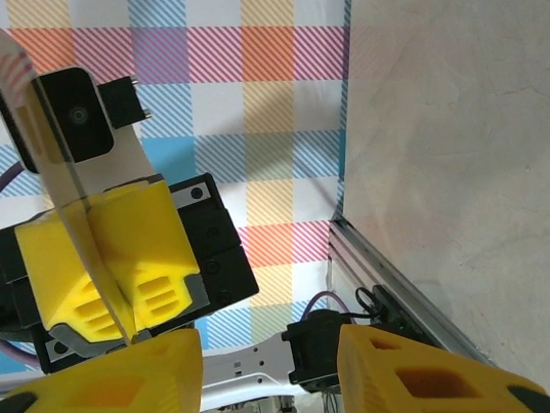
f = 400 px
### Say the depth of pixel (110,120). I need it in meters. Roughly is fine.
0.19 m

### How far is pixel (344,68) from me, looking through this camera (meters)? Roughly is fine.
0.70 m

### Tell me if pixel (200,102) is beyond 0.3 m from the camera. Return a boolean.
true

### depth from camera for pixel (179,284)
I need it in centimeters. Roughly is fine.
13 cm

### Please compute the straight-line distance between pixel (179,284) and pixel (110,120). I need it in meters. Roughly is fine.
0.10 m

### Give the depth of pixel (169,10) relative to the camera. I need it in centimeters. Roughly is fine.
62 cm

